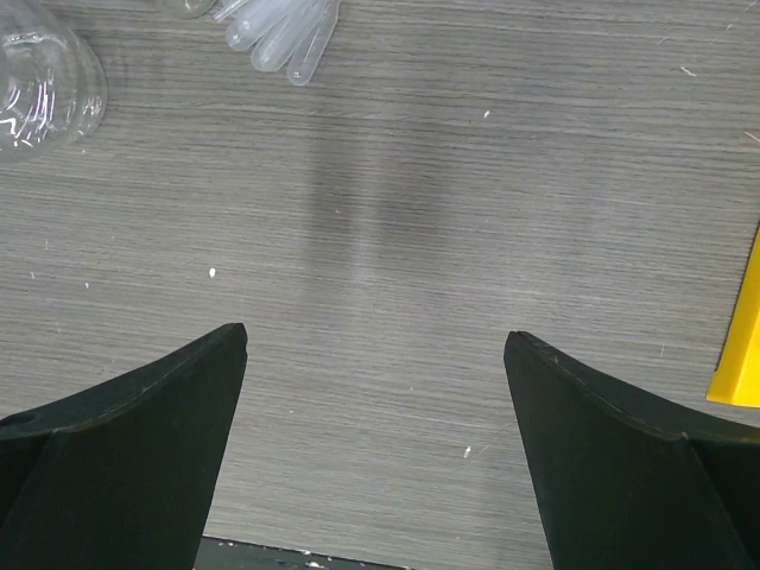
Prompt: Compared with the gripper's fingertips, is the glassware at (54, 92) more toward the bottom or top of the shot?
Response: top

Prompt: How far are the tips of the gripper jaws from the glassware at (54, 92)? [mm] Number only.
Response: 190

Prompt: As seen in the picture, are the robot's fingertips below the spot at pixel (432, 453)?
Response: no

